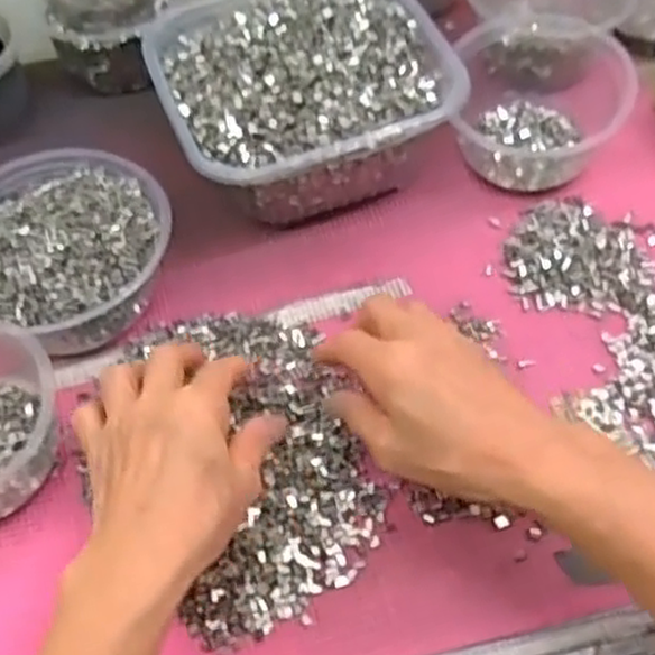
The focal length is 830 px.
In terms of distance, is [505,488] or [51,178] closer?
[505,488]

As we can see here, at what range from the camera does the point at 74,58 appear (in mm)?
614

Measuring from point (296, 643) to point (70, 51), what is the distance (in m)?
0.446

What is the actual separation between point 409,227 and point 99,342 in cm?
20.9

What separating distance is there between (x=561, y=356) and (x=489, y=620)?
6.28 inches

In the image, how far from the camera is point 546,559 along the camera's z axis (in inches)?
15.96

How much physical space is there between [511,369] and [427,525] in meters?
0.108

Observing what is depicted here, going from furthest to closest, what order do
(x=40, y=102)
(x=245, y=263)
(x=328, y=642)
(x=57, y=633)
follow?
(x=40, y=102), (x=245, y=263), (x=328, y=642), (x=57, y=633)

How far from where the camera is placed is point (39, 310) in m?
0.455

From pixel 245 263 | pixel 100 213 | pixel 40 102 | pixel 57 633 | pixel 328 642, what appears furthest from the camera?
pixel 40 102

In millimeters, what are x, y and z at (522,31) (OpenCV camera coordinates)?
(129, -195, 564)

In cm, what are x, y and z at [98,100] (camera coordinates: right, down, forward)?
(-17.2, -17.0, 63.6)

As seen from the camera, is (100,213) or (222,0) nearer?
(100,213)

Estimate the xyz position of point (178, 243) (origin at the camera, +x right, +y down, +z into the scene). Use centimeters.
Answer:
(-9.7, -5.4, 54.7)

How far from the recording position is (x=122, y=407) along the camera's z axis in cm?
40.3

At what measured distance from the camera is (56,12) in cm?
59.3

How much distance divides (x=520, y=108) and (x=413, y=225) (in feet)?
0.377

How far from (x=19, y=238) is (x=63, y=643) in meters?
0.246

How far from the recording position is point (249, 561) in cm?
41.1

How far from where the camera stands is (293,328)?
1.632ft

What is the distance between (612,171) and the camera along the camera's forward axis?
549mm

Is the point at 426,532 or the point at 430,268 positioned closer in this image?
the point at 426,532

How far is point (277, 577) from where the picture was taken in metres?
0.409
